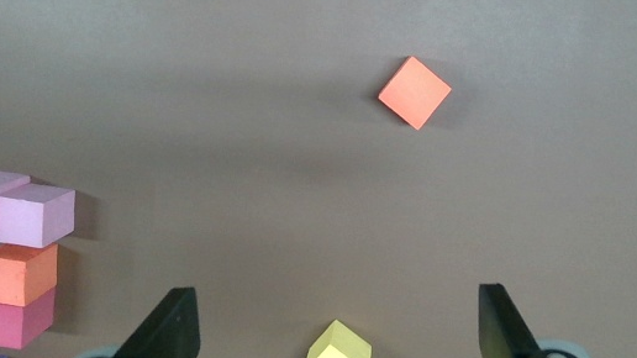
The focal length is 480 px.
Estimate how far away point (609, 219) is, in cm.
61.2
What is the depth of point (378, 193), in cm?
62.3
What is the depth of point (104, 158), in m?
0.636
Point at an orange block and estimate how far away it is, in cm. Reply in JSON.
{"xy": [17, 274], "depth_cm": 59.8}
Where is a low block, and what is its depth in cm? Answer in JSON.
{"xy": [35, 215], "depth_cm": 58.5}
